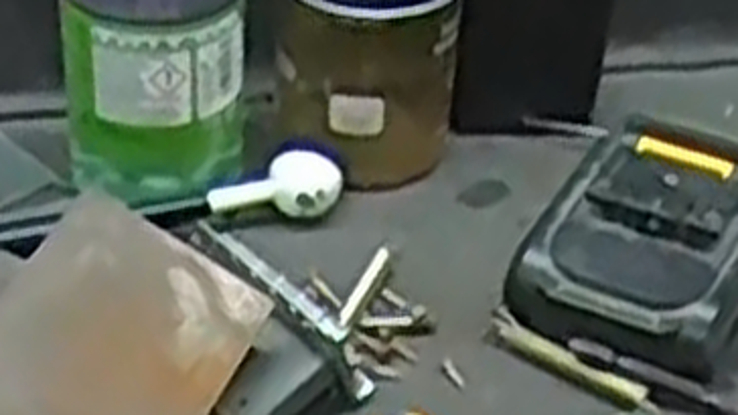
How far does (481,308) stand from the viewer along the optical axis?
56.1cm

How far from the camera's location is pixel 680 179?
22.27 inches

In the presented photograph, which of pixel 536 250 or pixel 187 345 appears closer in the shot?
pixel 187 345

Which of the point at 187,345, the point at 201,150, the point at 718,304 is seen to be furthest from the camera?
the point at 201,150

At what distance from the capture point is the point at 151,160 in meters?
0.59

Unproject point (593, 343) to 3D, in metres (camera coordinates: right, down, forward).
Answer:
(0.073, 0.045, 0.526)

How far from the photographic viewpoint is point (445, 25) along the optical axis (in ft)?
2.01

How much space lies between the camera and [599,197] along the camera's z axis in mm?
561

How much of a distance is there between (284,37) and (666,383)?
19.8 centimetres

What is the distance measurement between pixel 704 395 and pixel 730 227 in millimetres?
63

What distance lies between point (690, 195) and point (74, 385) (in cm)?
22.9

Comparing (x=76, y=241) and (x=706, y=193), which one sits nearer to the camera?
(x=76, y=241)

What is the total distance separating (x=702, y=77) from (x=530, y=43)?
9.5 centimetres

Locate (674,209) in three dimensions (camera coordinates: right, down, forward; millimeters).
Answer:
(105, 1, 555)

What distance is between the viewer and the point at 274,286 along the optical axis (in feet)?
1.72

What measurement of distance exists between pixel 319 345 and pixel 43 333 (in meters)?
0.09

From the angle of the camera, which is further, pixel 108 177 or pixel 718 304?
pixel 108 177

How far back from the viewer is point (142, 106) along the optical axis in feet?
1.84

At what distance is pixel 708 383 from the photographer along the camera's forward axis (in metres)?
0.53

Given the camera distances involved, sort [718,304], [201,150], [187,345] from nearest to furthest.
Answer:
1. [187,345]
2. [718,304]
3. [201,150]

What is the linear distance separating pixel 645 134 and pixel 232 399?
7.27 inches

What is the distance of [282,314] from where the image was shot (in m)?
0.52

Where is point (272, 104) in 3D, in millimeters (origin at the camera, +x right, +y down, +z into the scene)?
(-39, -41, 640)
